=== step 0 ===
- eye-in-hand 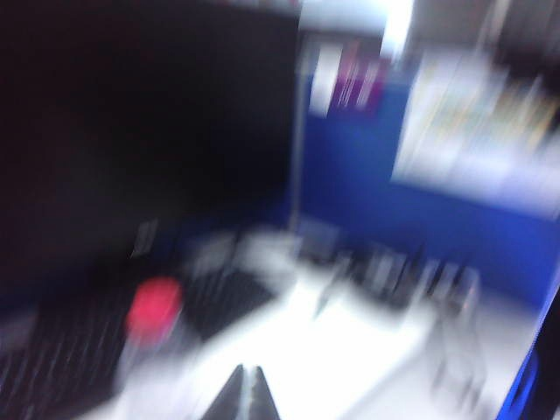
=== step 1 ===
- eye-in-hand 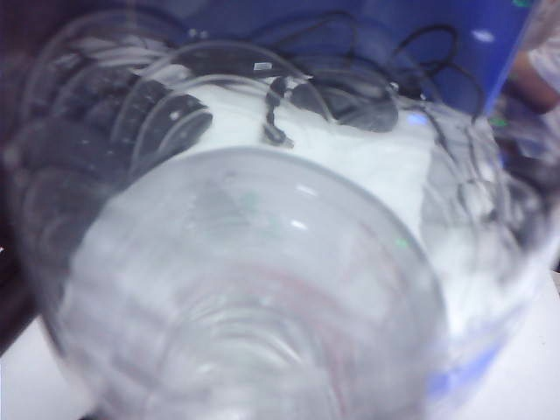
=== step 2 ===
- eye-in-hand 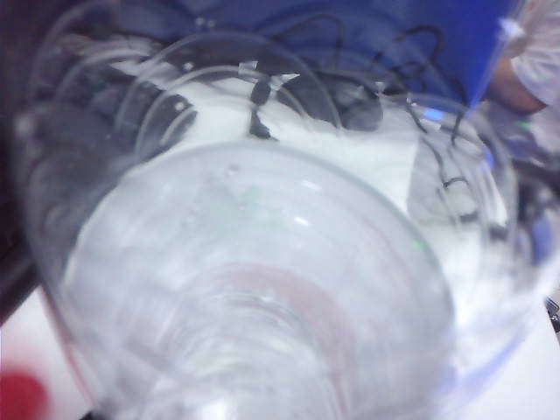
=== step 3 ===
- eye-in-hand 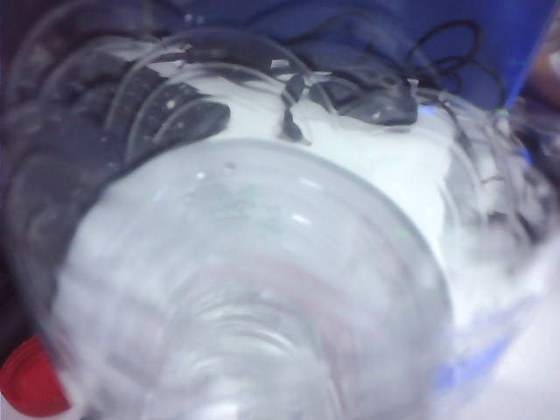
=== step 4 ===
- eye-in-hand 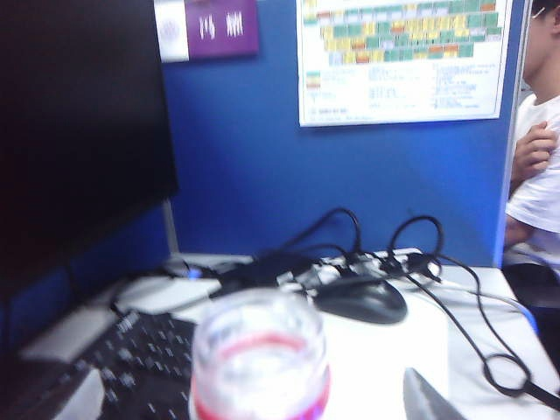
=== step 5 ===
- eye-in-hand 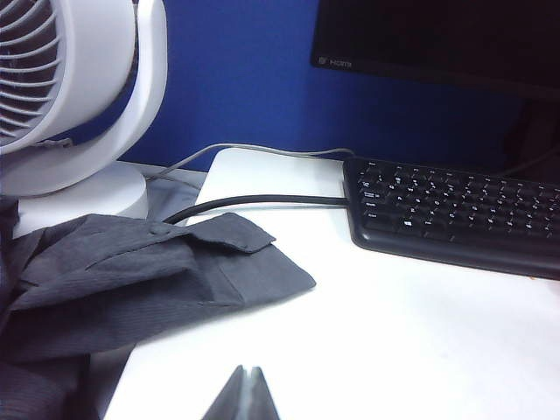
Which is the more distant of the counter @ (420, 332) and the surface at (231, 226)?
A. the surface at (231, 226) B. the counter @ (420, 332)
A
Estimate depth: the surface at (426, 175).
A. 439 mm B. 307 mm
A
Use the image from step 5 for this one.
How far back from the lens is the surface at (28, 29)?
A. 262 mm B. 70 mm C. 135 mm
A
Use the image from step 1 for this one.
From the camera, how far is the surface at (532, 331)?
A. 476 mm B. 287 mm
B
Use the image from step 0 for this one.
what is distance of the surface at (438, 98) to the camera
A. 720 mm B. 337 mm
A
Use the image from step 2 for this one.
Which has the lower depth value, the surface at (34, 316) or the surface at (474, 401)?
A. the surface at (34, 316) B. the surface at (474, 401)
A
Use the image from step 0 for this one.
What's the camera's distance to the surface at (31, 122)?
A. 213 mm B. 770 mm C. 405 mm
C
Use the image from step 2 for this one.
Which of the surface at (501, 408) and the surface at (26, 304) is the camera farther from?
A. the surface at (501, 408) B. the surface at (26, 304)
A
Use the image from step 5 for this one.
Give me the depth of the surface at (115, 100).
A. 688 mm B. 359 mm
B
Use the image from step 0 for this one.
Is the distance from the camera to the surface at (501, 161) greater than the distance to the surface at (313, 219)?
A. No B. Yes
A
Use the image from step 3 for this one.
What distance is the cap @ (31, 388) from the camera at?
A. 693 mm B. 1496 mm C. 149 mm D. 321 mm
C
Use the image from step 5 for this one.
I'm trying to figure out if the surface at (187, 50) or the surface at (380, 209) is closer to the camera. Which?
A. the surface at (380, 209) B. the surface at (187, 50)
A
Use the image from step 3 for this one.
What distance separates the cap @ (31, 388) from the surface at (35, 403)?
6 mm
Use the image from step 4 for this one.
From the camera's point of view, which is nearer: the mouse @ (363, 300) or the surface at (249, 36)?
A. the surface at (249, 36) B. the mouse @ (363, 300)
B
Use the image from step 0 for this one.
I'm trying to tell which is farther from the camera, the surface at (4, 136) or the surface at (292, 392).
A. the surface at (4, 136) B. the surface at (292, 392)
B
